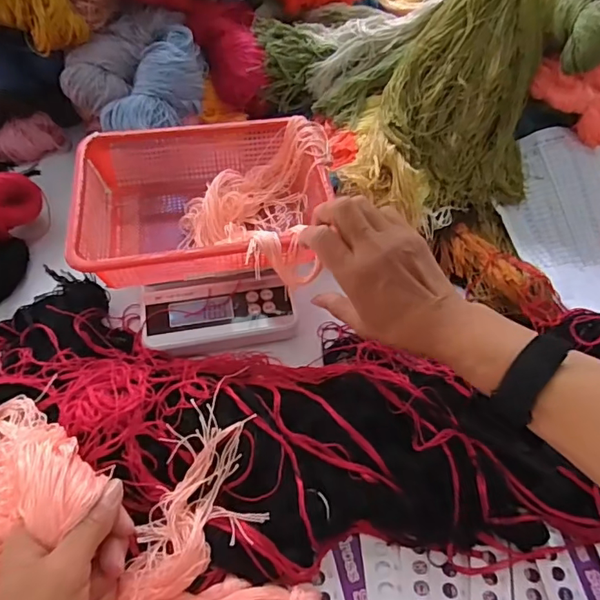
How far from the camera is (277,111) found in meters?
0.645

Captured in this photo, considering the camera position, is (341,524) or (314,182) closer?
(341,524)

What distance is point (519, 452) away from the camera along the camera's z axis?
0.362 meters

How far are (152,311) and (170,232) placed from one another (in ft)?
0.349

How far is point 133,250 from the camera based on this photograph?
0.510 meters

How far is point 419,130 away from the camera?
0.552 meters

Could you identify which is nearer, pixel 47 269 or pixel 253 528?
pixel 253 528

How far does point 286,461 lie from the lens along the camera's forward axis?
1.311ft

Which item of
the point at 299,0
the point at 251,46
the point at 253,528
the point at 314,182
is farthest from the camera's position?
the point at 299,0

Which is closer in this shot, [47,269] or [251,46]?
[47,269]

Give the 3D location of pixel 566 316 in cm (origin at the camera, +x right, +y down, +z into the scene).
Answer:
(27.1, 1.5, 50.5)

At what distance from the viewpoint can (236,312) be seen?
48.9cm

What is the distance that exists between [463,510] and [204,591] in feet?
0.650

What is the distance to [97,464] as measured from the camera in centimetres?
37.5

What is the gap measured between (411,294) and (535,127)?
1.311ft

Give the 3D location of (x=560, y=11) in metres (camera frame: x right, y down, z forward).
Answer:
(0.298, -0.330, 0.542)

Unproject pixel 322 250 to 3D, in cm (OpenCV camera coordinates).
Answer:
(1.8, -3.9, 38.1)

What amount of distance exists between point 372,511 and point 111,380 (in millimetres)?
230

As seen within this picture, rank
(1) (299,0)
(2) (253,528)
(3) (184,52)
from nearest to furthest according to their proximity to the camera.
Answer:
1. (2) (253,528)
2. (3) (184,52)
3. (1) (299,0)

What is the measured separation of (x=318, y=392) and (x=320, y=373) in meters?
0.021

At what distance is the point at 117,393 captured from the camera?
395 mm

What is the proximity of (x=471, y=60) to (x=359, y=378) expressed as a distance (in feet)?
1.265

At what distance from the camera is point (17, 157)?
62.8 cm
